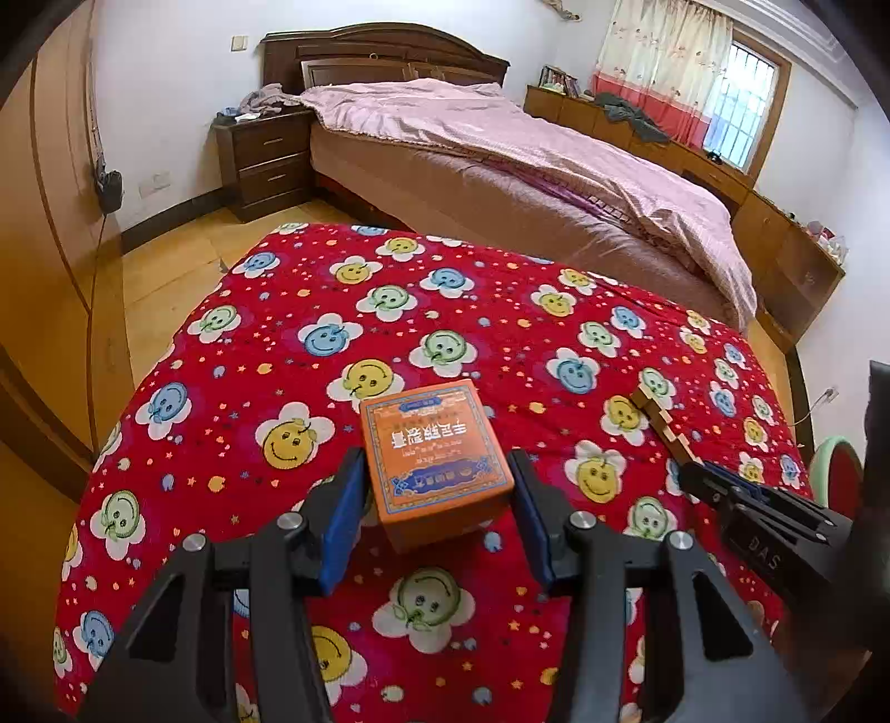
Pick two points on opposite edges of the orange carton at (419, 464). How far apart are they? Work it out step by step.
Physical size ≈ 4.2 cm
Edge pixels: (371, 479), (497, 442)
Size in the image = √((497 - 371)² + (479 - 442)²) = 131 px
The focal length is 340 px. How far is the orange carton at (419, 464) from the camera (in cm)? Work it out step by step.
Depth = focal length · physical size / size in the image = 340 · 4.2 / 131 = 10.9 cm
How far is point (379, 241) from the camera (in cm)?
28.8
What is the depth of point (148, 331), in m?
0.865
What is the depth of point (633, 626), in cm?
10.9
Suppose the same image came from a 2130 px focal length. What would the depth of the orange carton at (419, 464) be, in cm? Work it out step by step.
Depth = focal length · physical size / size in the image = 2130 · 4.2 / 131 = 68.3 cm
